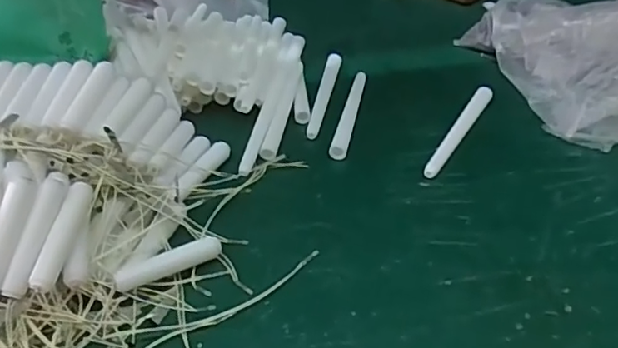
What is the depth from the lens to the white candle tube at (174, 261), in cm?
46.6
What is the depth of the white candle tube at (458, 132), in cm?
59.2
